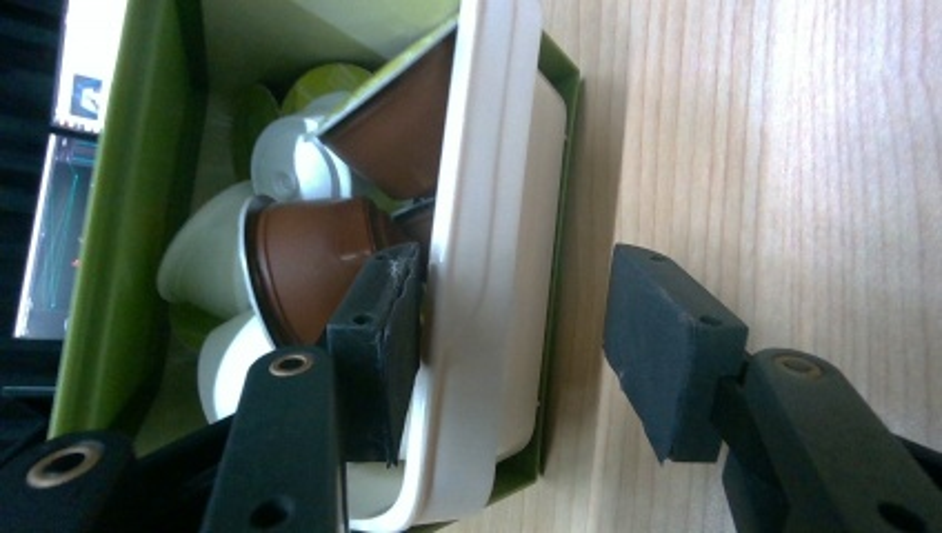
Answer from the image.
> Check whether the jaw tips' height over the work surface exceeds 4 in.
no
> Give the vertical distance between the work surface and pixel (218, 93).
4.4 in
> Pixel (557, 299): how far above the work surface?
0.0 in
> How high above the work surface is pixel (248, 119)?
4.0 in
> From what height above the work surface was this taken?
4.1 in
